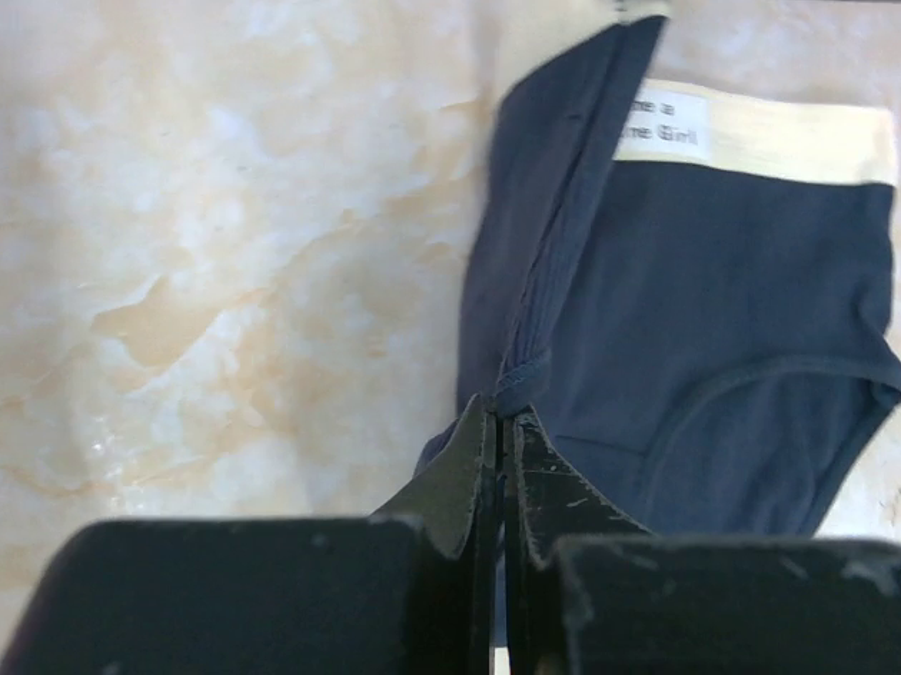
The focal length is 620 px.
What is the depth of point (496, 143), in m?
0.229
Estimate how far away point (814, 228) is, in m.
0.277
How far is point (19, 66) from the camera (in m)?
0.215
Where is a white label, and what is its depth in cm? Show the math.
Location: (667, 130)
Edge pixels: (663, 156), (666, 89)
Span in pixels = sqrt((666 - 663)**2 + (156 - 89)**2) = 67 px
Physical span ~ 3.0 cm
Depth = focal length * physical span / span in pixels = 620 * 3.0 / 67 = 27.8 cm
